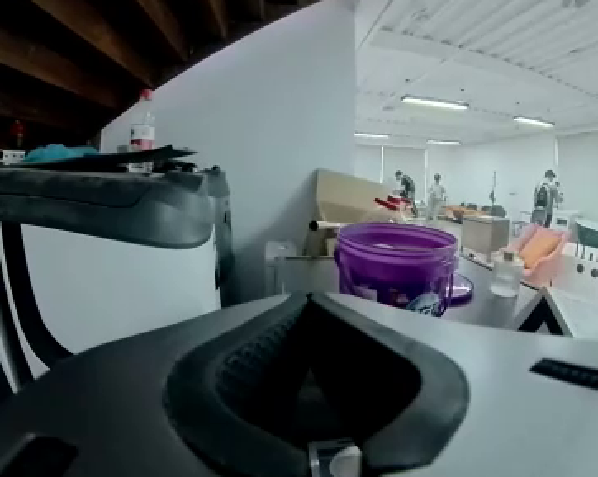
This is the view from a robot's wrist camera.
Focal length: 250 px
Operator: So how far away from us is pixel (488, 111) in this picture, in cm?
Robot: 353.4 cm.
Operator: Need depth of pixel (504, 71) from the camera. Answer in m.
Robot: Pixel (504, 71) sits about 2.121 m away.
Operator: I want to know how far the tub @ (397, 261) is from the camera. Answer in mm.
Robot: Maybe 260 mm.
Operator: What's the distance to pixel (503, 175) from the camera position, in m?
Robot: 4.443 m, roughly.
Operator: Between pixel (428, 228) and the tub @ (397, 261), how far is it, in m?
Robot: The distance is about 0.156 m.
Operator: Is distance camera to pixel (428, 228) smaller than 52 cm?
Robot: yep
